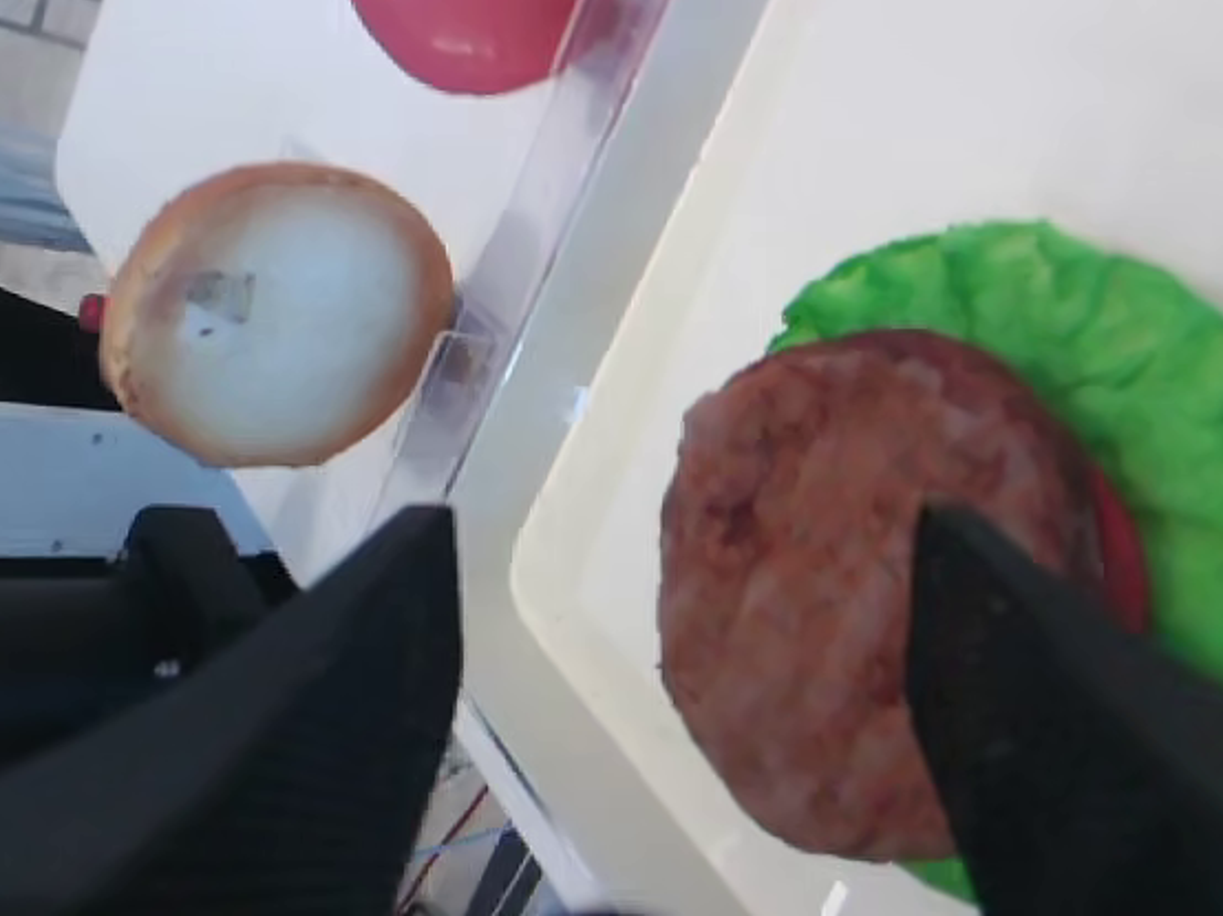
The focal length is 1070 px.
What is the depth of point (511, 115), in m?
0.344
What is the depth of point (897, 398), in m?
0.180
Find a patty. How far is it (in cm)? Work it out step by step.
Position in the image: (815, 462)
Endpoints: (733, 795), (971, 349)
Apparent size = sqrt((971 - 733)**2 + (795 - 349)**2) = 506 px
Real size ~ 8.7 cm
Distance from the camera = focal length * real size / apparent size = 1070 * 8.7 / 506 = 18.4 cm
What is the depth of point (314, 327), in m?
0.306
